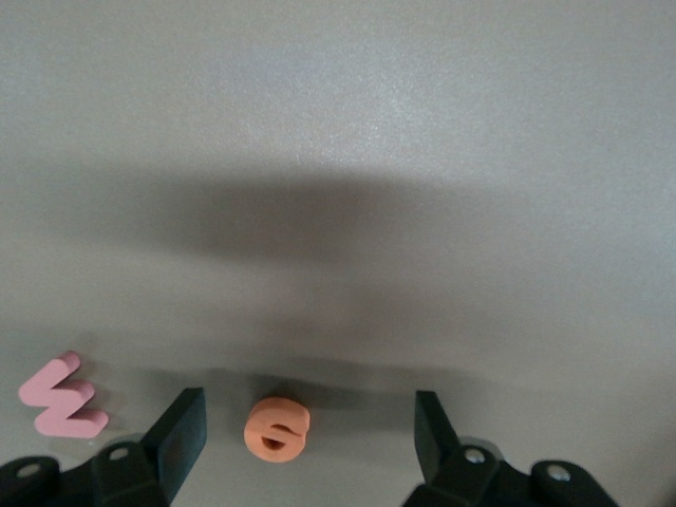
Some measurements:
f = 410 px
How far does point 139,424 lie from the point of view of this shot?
Maybe 173 millimeters.

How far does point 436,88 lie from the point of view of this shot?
Maybe 145 millimeters.

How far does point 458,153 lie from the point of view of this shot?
Maybe 150 millimeters.

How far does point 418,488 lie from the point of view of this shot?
Maybe 90 millimeters.

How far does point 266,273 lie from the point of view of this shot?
Maybe 159 millimeters.

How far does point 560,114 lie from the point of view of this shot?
Maybe 147 millimeters.

